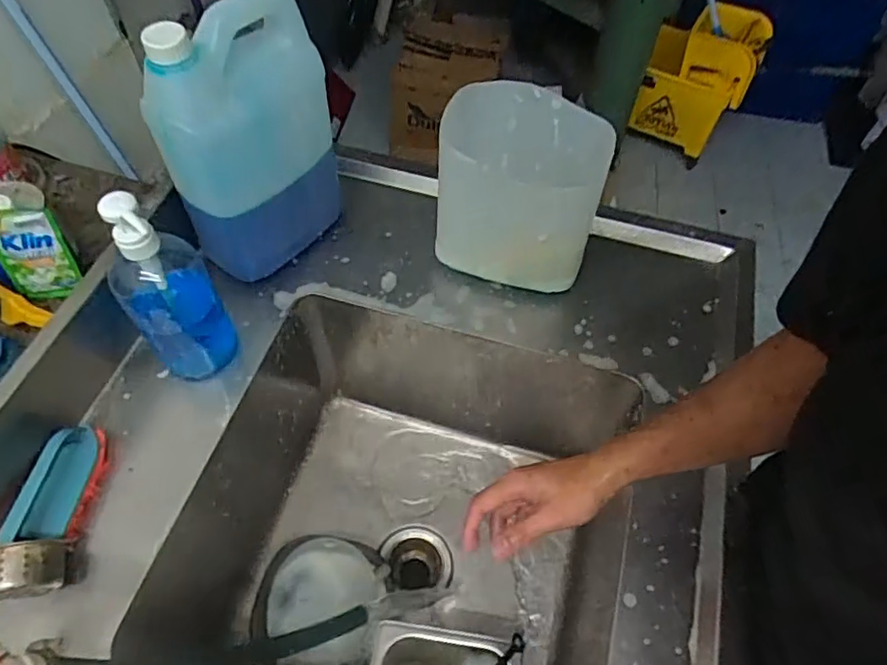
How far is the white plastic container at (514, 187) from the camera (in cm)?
74.3
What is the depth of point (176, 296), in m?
0.609
